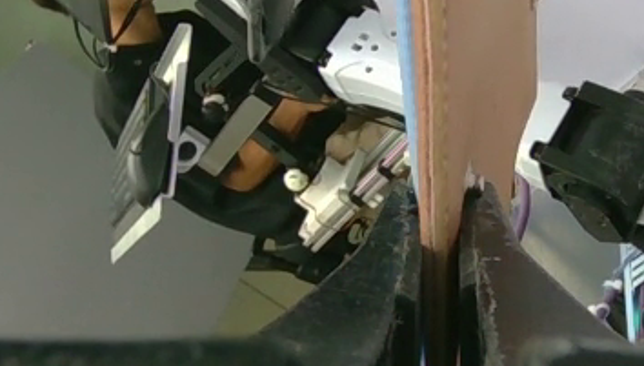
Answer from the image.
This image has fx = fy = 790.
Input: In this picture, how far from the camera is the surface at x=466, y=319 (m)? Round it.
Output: 0.08 m, roughly.
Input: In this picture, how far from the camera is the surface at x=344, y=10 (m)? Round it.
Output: 0.61 m, roughly.
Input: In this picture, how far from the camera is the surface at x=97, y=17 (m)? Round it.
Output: 0.85 m, roughly.
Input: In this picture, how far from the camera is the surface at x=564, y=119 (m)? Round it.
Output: 0.50 m, roughly.
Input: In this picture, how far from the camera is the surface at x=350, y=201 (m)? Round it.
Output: 1.49 m, roughly.
